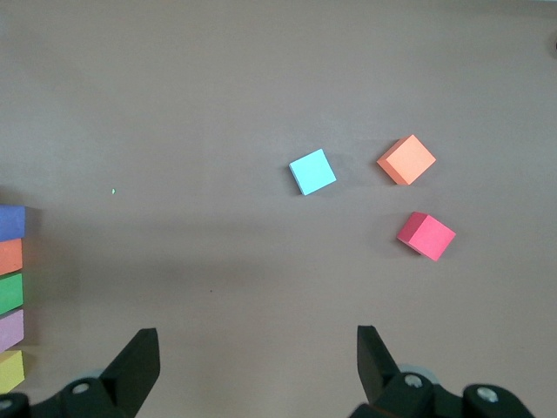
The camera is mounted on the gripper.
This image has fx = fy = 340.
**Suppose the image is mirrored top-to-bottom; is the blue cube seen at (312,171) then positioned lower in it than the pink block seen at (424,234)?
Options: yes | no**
yes

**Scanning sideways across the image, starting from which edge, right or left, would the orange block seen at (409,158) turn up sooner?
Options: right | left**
right

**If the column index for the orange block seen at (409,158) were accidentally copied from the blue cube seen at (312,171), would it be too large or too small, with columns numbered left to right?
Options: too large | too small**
too small

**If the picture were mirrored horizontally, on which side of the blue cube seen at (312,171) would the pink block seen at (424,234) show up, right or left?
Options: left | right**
left

